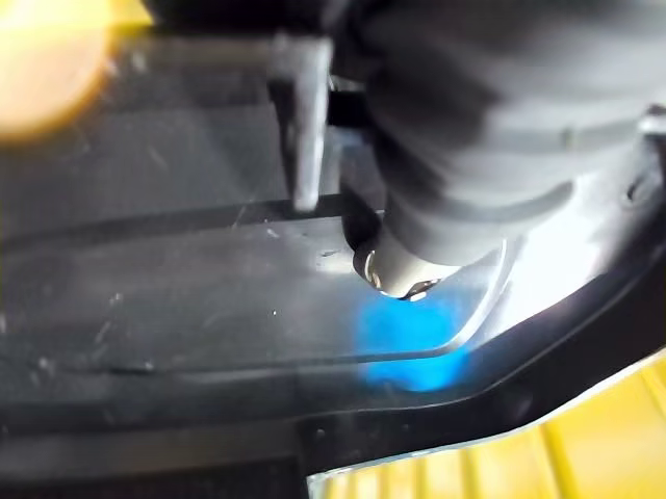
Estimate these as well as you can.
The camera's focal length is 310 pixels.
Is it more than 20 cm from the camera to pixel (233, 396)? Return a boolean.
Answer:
False
